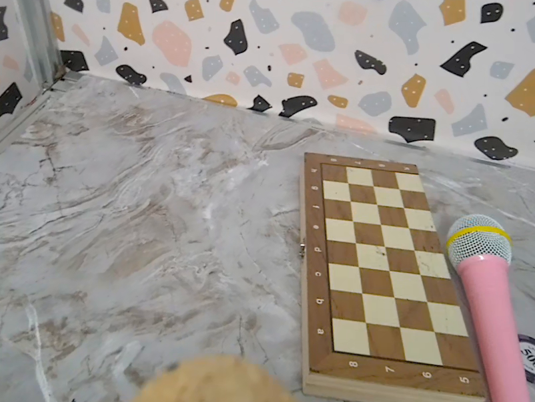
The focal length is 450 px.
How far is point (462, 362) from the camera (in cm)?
32.1
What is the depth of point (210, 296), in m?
0.39
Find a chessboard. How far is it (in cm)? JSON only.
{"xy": [388, 351], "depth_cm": 32.5}
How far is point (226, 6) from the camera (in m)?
0.56
